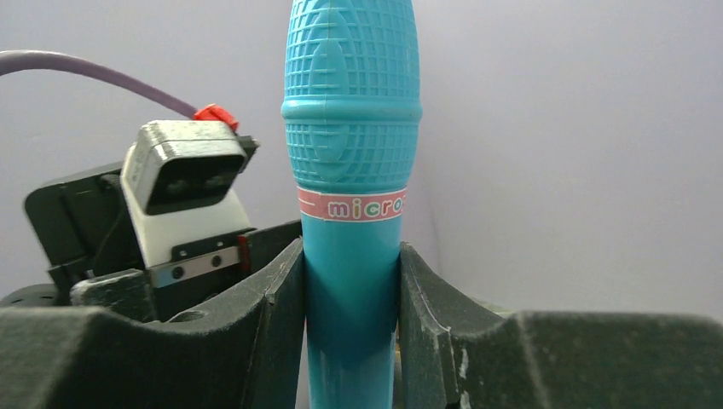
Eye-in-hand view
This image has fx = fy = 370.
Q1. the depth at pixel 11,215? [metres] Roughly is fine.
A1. 0.45m

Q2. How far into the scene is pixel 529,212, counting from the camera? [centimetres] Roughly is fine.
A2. 74cm

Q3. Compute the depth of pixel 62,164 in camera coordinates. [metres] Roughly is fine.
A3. 0.47m

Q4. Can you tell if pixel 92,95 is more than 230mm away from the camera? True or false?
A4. true

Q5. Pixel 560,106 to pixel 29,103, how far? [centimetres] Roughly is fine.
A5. 76cm

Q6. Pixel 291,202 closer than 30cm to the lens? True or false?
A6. false

